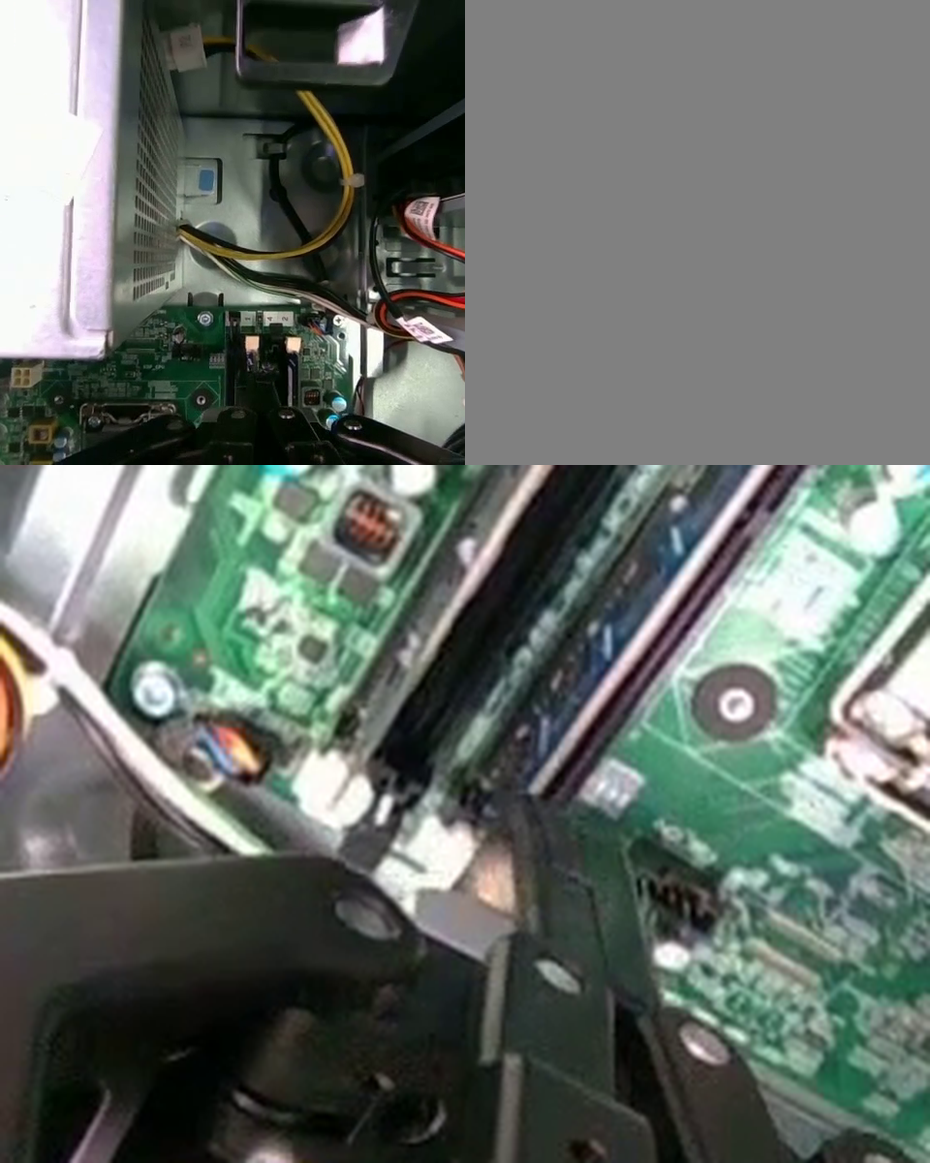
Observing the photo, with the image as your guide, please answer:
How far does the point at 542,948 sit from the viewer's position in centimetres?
13.1

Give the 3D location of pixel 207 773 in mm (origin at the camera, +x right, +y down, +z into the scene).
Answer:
(-40, -6, 204)

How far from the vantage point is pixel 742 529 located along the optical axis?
0.603 feet

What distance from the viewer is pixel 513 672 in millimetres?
192

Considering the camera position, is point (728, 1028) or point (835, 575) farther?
point (728, 1028)

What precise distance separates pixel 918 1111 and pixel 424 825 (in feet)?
0.33

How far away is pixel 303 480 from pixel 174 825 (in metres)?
0.06

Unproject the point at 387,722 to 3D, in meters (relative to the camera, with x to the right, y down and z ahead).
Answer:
(-0.011, -0.012, 0.181)

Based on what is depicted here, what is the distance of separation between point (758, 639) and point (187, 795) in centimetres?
8.7

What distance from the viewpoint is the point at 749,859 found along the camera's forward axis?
20.6 cm

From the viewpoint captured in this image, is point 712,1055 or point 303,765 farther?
point 303,765

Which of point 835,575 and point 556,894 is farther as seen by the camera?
point 835,575

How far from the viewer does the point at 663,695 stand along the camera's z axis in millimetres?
196

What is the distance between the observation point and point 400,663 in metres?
0.18

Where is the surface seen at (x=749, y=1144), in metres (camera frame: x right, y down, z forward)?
(0.026, 0.030, 0.117)

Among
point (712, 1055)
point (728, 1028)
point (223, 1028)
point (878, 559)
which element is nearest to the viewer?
point (223, 1028)

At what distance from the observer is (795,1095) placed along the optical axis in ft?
0.74

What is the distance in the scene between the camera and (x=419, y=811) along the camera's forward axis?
197 millimetres

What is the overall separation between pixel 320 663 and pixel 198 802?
28mm

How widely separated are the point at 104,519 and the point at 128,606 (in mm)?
13

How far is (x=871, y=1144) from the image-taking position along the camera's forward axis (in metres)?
0.13

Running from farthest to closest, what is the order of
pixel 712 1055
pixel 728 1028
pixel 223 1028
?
pixel 728 1028
pixel 712 1055
pixel 223 1028

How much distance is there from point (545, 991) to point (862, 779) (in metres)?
0.09
